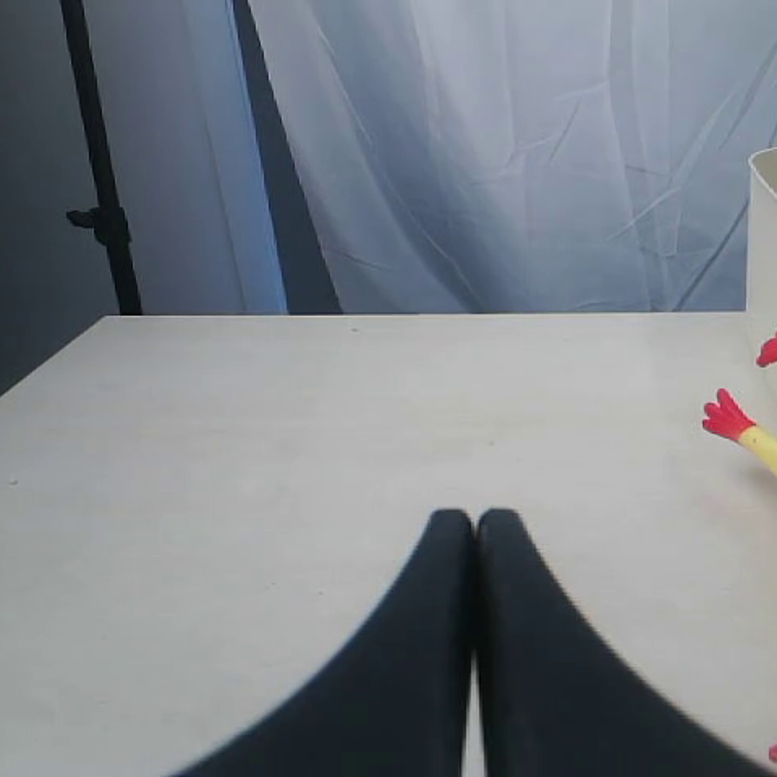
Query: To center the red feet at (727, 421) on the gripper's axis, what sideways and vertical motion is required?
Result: Right: 14.4 cm / down: 12.4 cm
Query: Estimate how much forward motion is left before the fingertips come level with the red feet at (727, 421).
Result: ~30.8 cm
